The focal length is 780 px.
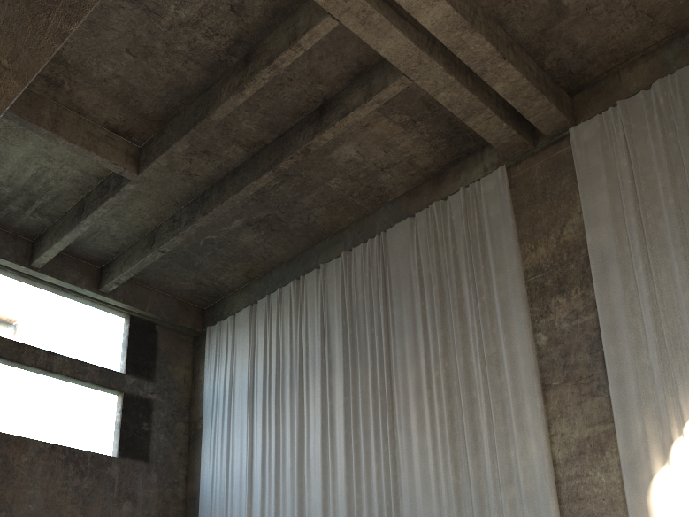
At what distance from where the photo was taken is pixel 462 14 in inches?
403

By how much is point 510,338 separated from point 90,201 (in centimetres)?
750

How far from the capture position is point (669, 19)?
11036 millimetres

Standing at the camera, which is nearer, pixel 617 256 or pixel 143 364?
pixel 617 256

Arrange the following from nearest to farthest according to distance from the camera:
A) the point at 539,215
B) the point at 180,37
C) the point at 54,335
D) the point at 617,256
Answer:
the point at 617,256 < the point at 180,37 < the point at 539,215 < the point at 54,335

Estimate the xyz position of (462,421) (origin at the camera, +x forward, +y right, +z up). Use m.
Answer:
(11.15, 1.72, -2.37)

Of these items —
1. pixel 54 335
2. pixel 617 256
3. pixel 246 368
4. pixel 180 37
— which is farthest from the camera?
pixel 54 335

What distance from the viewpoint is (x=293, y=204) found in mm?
14331

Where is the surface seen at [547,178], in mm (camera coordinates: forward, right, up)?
(11954, 3015, 1161)

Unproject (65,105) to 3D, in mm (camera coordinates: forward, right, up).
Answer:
(12080, -4138, 2221)

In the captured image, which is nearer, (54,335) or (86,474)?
(86,474)

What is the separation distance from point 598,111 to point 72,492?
10957mm

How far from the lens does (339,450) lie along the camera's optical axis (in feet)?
41.5

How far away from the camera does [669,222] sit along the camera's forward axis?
32.8ft

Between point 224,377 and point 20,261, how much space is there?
441cm

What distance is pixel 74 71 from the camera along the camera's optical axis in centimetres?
1152

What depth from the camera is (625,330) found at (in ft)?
32.3

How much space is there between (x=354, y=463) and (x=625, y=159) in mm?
6004

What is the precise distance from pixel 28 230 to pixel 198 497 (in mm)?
6077

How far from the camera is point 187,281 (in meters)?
16.5

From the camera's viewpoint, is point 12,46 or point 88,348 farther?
point 88,348

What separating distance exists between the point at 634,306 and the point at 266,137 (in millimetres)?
6211

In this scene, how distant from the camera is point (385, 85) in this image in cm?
1124
